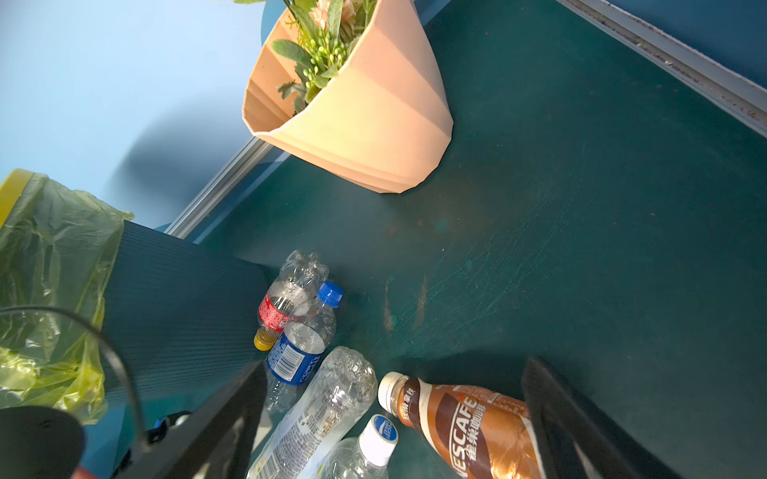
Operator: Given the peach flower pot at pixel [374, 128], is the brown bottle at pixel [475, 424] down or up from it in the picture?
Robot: Down.
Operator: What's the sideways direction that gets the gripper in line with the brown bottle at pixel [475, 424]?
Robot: Right.
